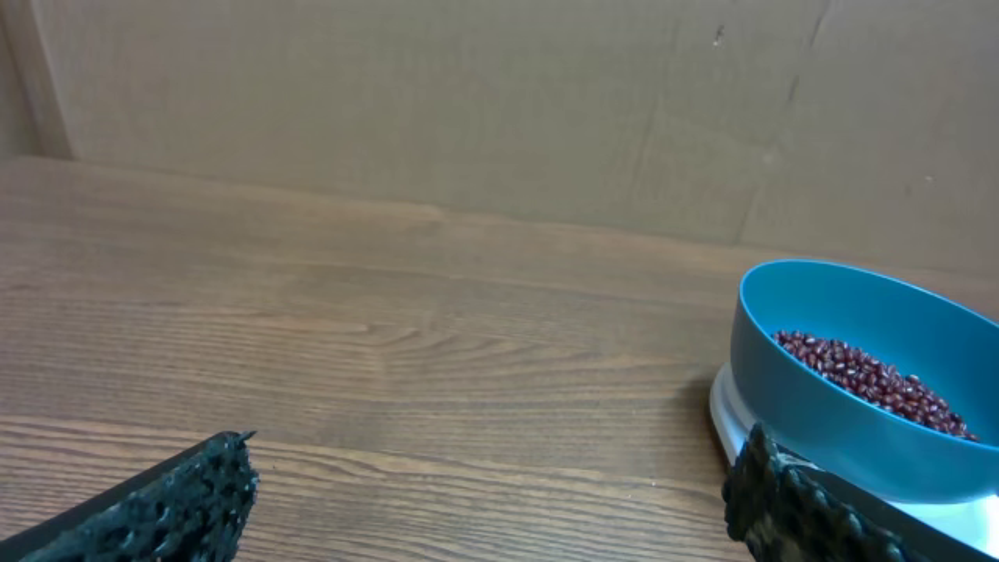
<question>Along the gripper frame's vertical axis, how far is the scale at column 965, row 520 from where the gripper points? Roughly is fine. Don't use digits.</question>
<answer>Down: one hundred sixty-nine millimetres</answer>
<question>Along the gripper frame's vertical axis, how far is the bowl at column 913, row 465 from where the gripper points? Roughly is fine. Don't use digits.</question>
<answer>Down: one hundred five millimetres</answer>
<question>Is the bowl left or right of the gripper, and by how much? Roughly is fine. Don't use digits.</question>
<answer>Right: one hundred ninety-one millimetres</answer>
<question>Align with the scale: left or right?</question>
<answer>Right</answer>
